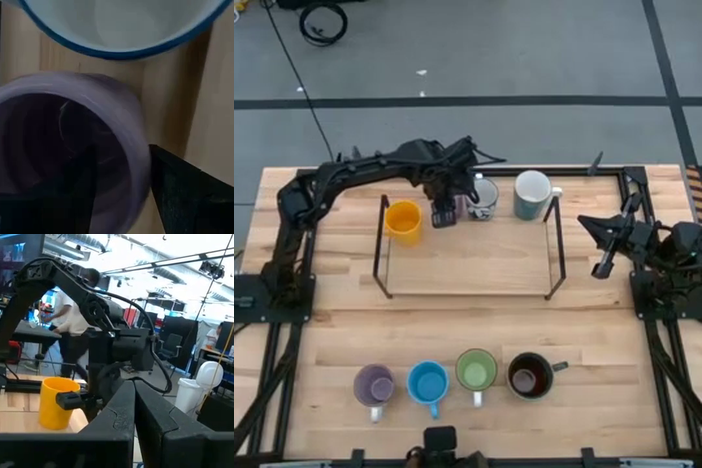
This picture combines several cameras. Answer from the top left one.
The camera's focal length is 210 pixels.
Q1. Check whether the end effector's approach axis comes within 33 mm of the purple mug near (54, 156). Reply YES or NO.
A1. NO.

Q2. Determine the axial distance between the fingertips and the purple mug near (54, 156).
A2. 0.028 m more.

